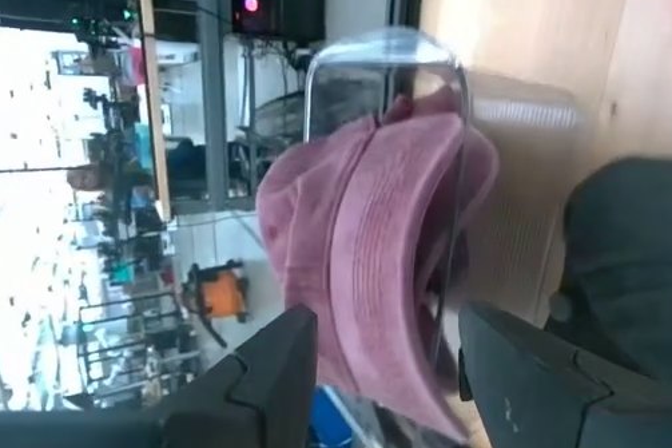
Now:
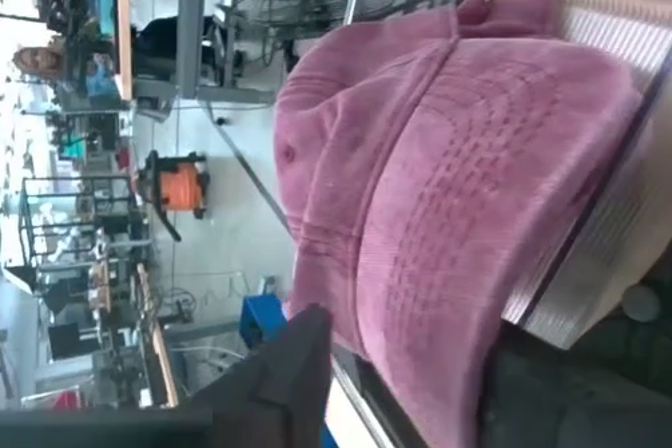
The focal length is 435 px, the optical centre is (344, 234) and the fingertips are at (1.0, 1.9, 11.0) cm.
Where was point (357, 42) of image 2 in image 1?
[310, 150]
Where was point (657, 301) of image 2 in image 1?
[570, 301]
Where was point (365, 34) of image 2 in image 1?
[316, 145]
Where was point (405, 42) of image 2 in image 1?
[341, 140]
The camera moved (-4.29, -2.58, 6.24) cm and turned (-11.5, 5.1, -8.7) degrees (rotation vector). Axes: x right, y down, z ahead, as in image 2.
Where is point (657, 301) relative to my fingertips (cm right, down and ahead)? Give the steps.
In image 1: (570, 301)
Lens distortion: small
Corrected for the turn = (570, 301) rotated by (11.5, -5.1, 8.7) degrees = (514, 241)
Parallax in x = 514 - 657 = -143 px
Pixels from centre = 514 - 344 = 170 px
Depth = (focal length × move right - pixels from centre × move ahead) / parallax = (435 × (-4.29) - 170 × 6.24) / (-143) = (-1866.15 - 1060.8) / (-143) = -2926.95 / (-143) = 20.5 cm
Right of the camera ≈ 15.0 cm
Down from the camera ≈ 3.2 cm
From the fingertips = (right, down, depth) - fingertips = (15.0, 3.2, 20.5) - (1.0, 1.9, 11.0) = (14.0, 1.3, 9.5) cm
Would the fingertips close on that exact spot? no
